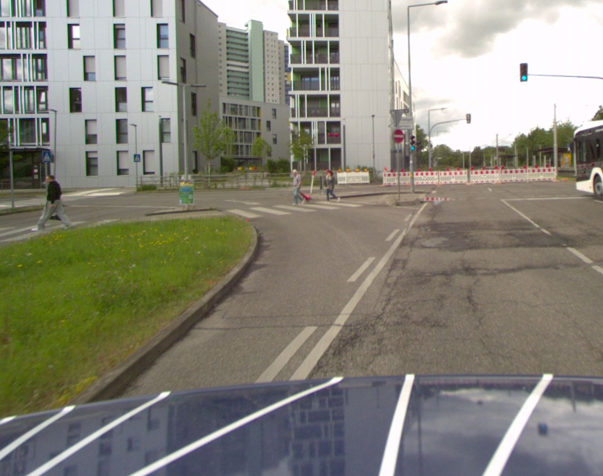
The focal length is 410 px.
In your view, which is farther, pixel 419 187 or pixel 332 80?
pixel 332 80

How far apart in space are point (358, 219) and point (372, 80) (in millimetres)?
32087

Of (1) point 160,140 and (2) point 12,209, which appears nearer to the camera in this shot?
(2) point 12,209

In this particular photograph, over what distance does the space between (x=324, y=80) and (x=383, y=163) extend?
1124cm

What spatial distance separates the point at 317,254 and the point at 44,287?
158 inches

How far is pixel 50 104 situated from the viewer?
1627 inches

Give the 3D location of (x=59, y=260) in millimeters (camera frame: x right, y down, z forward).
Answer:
(-3832, 275, 8252)

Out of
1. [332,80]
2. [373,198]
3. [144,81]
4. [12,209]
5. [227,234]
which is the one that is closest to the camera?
[227,234]

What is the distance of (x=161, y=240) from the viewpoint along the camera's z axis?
9.02m

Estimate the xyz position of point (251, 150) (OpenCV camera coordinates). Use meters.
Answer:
(-8.96, -16.75, 81.43)

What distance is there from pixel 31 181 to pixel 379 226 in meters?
44.2

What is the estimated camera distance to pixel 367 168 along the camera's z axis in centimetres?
4044

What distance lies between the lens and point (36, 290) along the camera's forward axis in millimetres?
6672

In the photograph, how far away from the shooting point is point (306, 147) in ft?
133

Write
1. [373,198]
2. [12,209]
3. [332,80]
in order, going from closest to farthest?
1. [373,198]
2. [12,209]
3. [332,80]

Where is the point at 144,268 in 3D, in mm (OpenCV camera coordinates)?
(-2288, 401, 7344)

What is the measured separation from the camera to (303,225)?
12.7 meters

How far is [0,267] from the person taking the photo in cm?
782

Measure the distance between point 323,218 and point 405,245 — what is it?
5.93 metres

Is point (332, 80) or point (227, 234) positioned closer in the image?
point (227, 234)

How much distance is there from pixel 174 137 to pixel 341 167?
50.0 feet

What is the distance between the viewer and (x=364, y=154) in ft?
138

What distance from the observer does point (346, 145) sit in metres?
38.9
